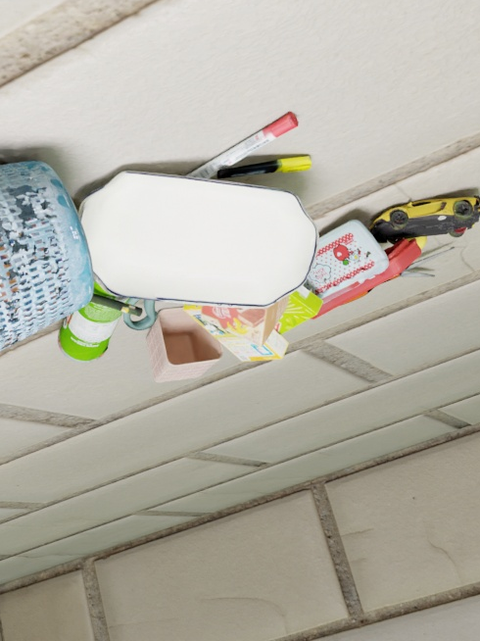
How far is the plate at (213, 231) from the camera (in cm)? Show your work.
Opposite edges: (81, 225), (316, 249)
Physical span ≈ 26.1 cm
Span in the image = √((316 − 81)² + (249 − 225)²) = 236 px
Focal length ≈ 900 px
Distance = focal length × physical span ÷ span in the image = 900 × 26.1 ÷ 236 = 99.5 cm
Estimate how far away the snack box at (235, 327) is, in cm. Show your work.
Opposite edges: (183, 308), (285, 303)
Physical span ≈ 14.7 cm
Span in the image = √((285 − 183)² + (308 − 303)²) = 102 px
Distance = focal length × physical span ÷ span in the image = 900 × 14.7 ÷ 102 = 129.7 cm
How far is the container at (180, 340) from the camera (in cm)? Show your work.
Opposite edges: (148, 349), (221, 349)
Physical span ≈ 11.1 cm
Span in the image = 221 − 148 = 73 px
Distance = focal length × physical span ÷ span in the image = 900 × 11.1 ÷ 73 = 136.8 cm
